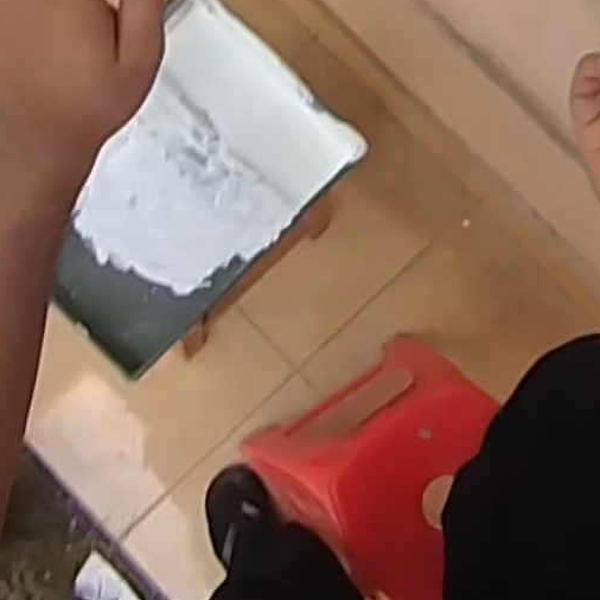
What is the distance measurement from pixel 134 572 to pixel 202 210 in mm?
788

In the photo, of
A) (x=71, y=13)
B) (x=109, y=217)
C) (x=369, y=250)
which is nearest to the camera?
(x=71, y=13)

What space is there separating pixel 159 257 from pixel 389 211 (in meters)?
0.645

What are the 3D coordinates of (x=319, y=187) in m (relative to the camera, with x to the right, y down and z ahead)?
(0.022, -0.129, 1.063)

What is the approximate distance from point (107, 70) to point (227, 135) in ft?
2.247

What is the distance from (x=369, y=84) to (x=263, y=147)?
1.941ft

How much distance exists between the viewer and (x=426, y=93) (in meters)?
1.590

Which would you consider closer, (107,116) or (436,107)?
(107,116)

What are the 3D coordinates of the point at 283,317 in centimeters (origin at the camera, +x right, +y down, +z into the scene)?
(-2.9, 3.0, 165.9)

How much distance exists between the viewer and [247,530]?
1516 mm

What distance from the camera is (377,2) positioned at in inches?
57.69

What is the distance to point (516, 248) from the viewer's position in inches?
62.66

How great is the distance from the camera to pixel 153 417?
162.3 centimetres

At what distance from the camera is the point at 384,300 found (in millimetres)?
1662

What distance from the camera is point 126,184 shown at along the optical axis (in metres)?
1.089

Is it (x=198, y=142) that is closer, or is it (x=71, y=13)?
(x=71, y=13)

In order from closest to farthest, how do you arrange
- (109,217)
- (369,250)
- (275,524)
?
(109,217), (275,524), (369,250)

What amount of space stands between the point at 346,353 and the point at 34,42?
123.6 cm

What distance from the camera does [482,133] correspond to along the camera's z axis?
1.584 metres

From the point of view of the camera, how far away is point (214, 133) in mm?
1097

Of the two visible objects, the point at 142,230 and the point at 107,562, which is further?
the point at 107,562

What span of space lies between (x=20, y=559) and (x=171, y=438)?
1.079 feet

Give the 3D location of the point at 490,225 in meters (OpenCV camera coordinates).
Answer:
(0.329, -0.129, 1.610)
